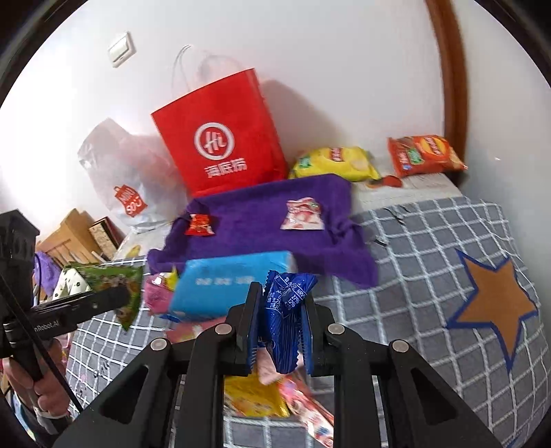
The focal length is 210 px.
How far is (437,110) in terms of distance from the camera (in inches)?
14.50

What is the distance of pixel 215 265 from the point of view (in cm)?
26.5

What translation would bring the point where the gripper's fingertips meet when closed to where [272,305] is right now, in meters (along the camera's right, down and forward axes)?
(-0.004, -0.003, -0.033)

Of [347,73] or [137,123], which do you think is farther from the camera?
[137,123]

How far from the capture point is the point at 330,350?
0.067 m

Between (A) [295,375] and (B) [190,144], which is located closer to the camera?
(A) [295,375]

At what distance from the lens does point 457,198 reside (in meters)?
0.300

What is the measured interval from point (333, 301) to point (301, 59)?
0.472 m

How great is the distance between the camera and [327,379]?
18.3cm

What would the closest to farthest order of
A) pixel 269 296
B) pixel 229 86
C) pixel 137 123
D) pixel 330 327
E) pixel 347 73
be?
pixel 330 327 → pixel 269 296 → pixel 229 86 → pixel 347 73 → pixel 137 123

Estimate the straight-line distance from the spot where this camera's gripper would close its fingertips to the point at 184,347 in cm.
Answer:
7.4

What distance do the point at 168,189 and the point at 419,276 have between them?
54.1cm

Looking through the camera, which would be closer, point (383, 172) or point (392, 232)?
point (392, 232)

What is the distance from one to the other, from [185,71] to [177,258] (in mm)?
427

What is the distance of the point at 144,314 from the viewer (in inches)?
11.99

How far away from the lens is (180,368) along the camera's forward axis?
0.059 metres

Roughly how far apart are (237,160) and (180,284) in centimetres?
27.5

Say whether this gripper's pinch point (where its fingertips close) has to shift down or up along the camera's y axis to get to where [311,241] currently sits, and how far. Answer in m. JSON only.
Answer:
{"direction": "up", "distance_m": 0.026}

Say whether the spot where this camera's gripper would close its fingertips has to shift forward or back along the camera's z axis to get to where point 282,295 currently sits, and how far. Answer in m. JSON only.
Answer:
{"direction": "back", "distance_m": 0.028}

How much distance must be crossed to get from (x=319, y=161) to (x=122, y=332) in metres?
0.530

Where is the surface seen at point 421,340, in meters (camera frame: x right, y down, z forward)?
(0.157, 0.118, 0.175)

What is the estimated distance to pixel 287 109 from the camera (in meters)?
0.435

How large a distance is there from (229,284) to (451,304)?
27.7 cm

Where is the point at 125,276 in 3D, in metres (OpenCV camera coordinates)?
(-0.143, 0.039, 0.156)

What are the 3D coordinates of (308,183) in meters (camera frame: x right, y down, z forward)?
(0.056, -0.103, 0.419)

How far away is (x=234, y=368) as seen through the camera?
0.061 meters

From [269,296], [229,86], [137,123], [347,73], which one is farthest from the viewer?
[137,123]
